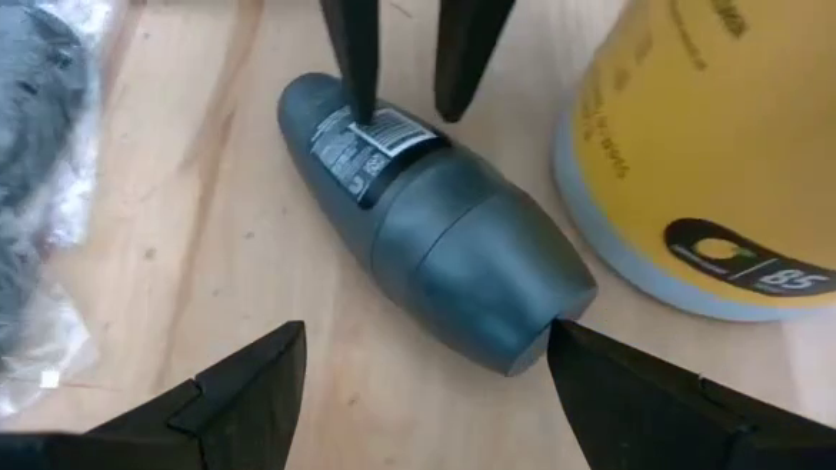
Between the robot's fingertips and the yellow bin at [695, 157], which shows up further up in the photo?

the yellow bin at [695, 157]

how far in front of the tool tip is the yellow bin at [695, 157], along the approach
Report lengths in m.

0.009 metres

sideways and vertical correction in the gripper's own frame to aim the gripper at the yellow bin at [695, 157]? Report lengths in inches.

2.4 inches to the right, 1.6 inches up

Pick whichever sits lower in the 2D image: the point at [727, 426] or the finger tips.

the point at [727, 426]

